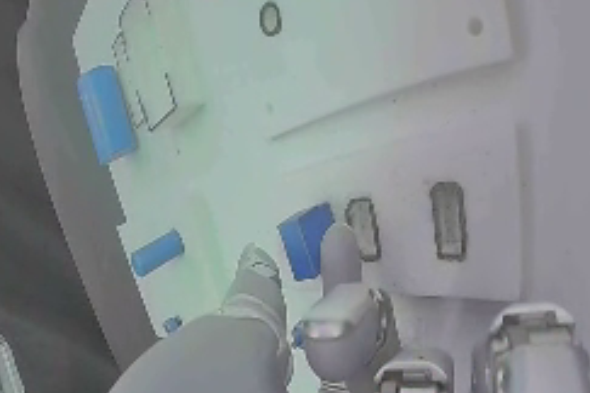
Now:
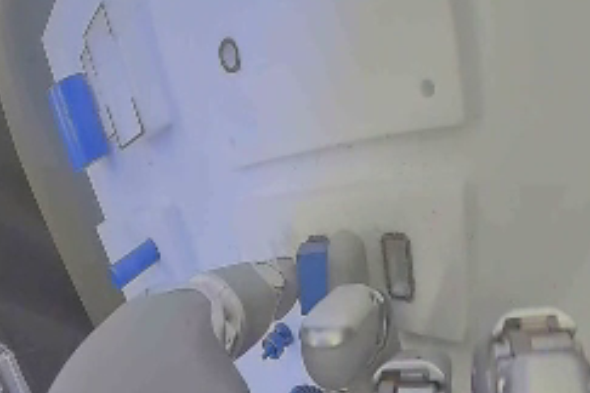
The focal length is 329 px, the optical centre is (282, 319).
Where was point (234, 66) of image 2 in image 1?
[274, 29]
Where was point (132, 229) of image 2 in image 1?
[155, 221]
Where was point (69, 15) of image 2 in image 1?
[101, 10]
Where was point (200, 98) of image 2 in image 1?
[236, 70]
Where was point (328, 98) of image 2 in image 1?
[374, 48]
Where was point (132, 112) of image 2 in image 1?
[165, 90]
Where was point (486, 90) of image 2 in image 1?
[529, 31]
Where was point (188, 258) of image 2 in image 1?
[213, 245]
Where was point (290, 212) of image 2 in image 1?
[329, 177]
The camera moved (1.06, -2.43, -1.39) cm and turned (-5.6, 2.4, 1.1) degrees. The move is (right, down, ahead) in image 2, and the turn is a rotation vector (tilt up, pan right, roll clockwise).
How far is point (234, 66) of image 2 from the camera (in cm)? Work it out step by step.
Same point in image 1: (274, 29)
Lens distortion: too large to triangulate
Depth by eye ≈ 12.6 cm
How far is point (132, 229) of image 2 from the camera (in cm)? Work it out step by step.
Same point in image 1: (155, 221)
Lens distortion: too large to triangulate
Depth by eye ≈ 26.2 cm
